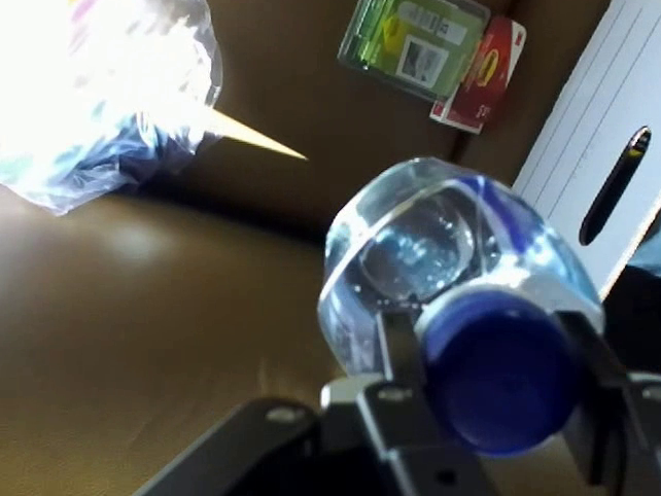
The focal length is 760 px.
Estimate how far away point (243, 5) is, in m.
0.682
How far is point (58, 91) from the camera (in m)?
0.629
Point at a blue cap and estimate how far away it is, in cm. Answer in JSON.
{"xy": [500, 379], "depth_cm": 15.0}
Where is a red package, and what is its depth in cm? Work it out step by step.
Location: (495, 65)
Opposite edges: (452, 126), (520, 25)
Size in pixels = sqrt((520 - 452)^2 + (126 - 25)^2) = 122 px
Physical size ≈ 11.5 cm
Depth = focal length * physical size / size in pixels = 760 * 11.5 / 122 = 71.6 cm
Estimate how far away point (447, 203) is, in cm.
19.4
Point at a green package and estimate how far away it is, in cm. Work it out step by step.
Location: (423, 29)
Opposite edges: (355, 7), (473, 61)
Size in pixels = sqrt((473 - 355)^2 + (61 - 7)^2) = 130 px
Physical size ≈ 12.5 cm
Depth = focal length * physical size / size in pixels = 760 * 12.5 / 130 = 73.1 cm
